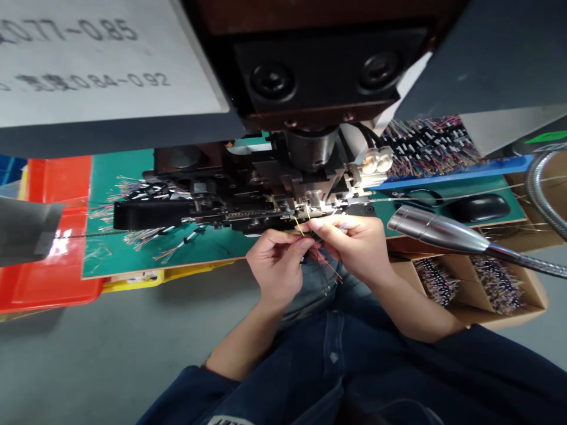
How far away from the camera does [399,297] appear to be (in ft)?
0.76

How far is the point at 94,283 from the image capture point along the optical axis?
0.52 metres

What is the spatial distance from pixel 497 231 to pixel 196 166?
103.4cm

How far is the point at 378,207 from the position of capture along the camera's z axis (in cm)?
33.2

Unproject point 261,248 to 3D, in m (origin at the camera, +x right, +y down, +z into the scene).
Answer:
(-0.027, 0.060, 0.236)

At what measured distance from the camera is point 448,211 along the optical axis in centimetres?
31.3

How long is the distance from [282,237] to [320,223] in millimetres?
55

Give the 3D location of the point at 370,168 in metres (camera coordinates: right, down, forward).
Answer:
(0.089, -0.059, 0.182)

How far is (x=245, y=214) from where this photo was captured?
0.758 ft

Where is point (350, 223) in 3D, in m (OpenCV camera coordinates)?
(0.079, 0.017, 0.212)

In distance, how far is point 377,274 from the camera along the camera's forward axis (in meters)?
0.21

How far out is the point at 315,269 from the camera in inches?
14.82

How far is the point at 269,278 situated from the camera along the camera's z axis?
234mm

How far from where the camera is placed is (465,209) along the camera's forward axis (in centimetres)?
30.5
